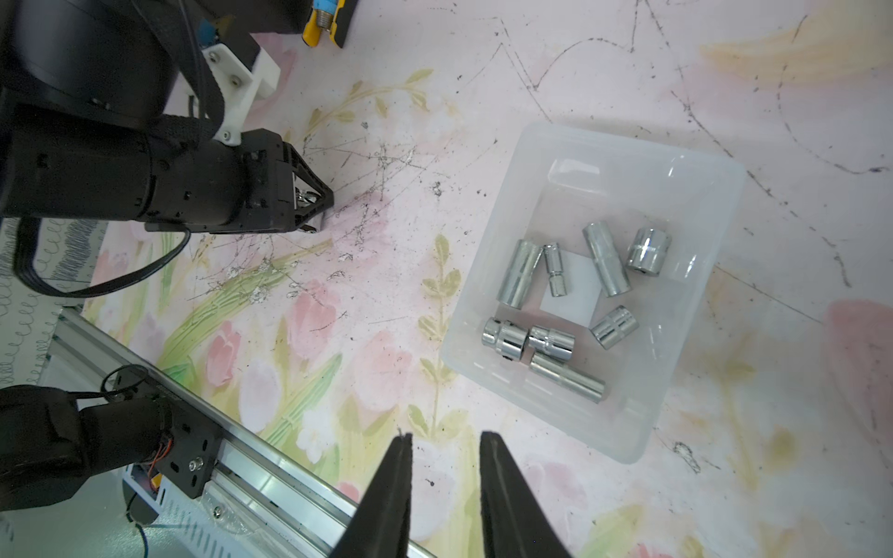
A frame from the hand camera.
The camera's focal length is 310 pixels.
the long chrome steel socket at [547, 367] approach-axis distance ahead of gripper (millimeters): 104
the slim socket at [525, 258] sideways correction (millimeters): right 60
lateral correction for the long chrome steel socket at [547, 367] (millimeters): right 71
fingertip advance needed to reach the slim socket at [525, 258] (millimeters): 149
